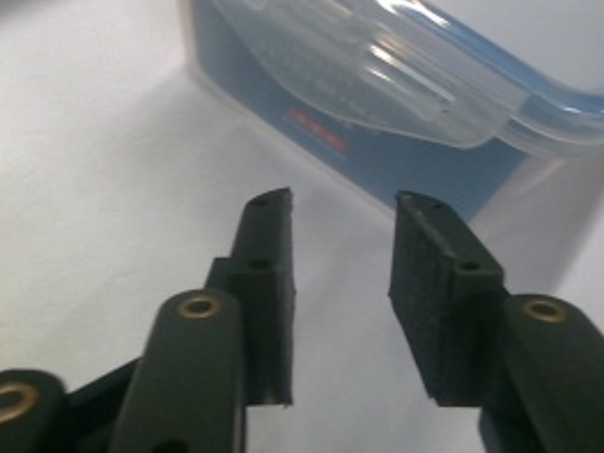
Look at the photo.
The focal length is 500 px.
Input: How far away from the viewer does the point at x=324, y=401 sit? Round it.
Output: ~12 centimetres
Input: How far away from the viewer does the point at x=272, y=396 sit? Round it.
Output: ~8 centimetres
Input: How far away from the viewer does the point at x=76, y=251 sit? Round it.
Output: ~13 centimetres
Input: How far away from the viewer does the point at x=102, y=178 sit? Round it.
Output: ~15 centimetres
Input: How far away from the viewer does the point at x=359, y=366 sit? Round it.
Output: ~13 centimetres
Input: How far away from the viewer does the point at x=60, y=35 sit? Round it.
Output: ~17 centimetres
